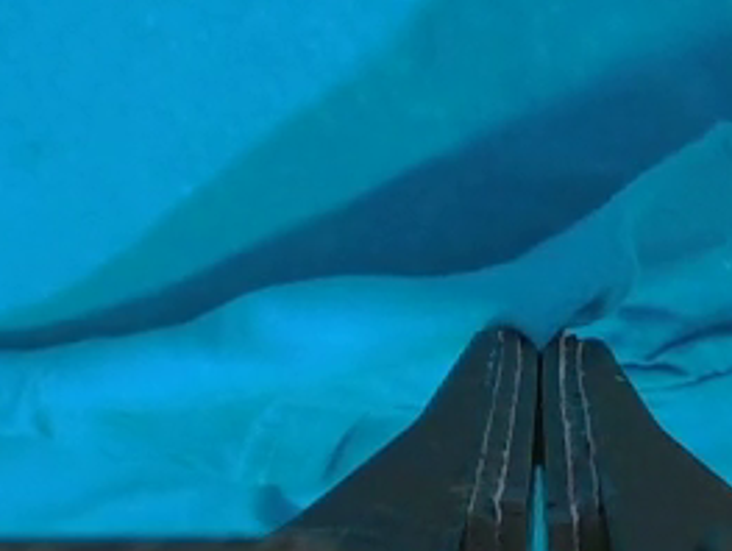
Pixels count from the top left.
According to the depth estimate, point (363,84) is 23.9 centimetres from the camera.
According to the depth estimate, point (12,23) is 25.7 centimetres from the camera.
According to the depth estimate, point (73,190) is 27.4 centimetres from the camera.
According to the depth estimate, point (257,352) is 27.5 centimetres from the camera.
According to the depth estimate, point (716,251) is 23.1 centimetres from the camera.
